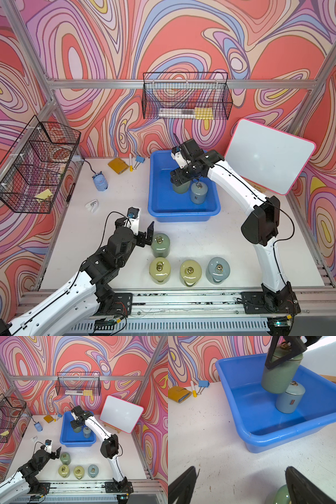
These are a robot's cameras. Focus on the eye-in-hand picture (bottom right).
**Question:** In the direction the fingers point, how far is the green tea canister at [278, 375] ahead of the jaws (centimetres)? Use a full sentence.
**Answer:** Along the gripper's pointing direction, the green tea canister at [278, 375] lies ahead of the fingertips by 19.0 centimetres.

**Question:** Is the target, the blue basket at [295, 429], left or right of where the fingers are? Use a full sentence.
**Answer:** Measured against the claw, the blue basket at [295, 429] lies right.

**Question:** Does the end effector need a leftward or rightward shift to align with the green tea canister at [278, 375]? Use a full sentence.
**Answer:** Horizontally, the green tea canister at [278, 375] is offset from the gripper to the right.

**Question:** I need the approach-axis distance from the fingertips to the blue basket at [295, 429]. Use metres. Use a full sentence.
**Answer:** The fingertips would come level with the blue basket at [295, 429] after a forward move of 0.082 metres.

